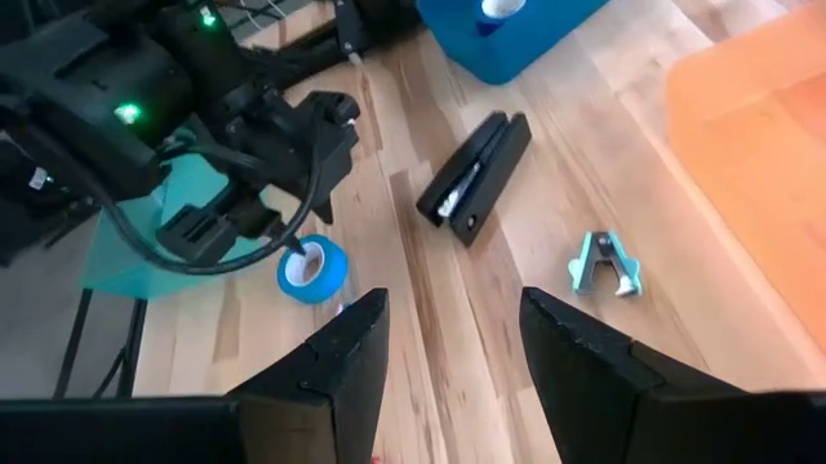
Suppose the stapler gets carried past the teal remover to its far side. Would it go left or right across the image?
right
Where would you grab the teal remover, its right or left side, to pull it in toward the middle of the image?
left
